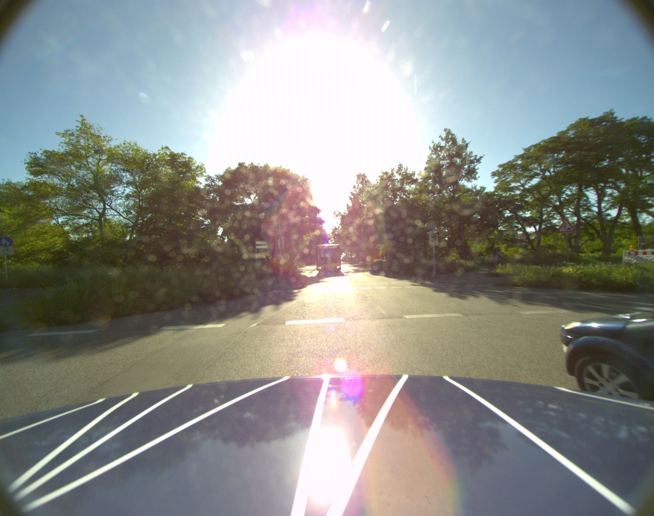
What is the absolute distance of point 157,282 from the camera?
9258 mm

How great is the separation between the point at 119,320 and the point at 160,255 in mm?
13938

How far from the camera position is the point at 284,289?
1276cm

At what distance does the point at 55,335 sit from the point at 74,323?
673mm

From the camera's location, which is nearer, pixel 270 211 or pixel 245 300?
pixel 245 300

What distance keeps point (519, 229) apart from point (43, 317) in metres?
42.7

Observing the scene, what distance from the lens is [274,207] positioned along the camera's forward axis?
75.8 ft

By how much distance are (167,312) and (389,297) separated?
7749 millimetres

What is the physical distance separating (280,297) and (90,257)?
17.5 m

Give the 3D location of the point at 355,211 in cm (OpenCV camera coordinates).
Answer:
(434, -775, 3601)

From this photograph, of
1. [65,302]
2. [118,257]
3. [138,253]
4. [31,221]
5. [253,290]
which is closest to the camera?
[65,302]

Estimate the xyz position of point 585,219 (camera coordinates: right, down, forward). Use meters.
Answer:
(32.83, -5.27, 29.31)

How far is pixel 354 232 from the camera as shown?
39363mm

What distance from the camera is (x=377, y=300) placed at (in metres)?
8.18

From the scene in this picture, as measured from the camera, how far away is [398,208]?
2323 cm

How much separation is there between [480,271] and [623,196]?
25.6 m

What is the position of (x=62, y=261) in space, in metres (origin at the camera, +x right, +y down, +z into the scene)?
(-22.18, 0.09, 19.16)

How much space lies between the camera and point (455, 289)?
10.4 m

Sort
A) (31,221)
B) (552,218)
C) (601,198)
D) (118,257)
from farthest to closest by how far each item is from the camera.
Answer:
(552,218)
(601,198)
(118,257)
(31,221)

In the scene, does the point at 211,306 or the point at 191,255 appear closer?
the point at 211,306

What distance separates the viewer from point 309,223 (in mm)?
28027

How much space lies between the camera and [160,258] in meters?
18.3

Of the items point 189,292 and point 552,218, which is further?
point 552,218
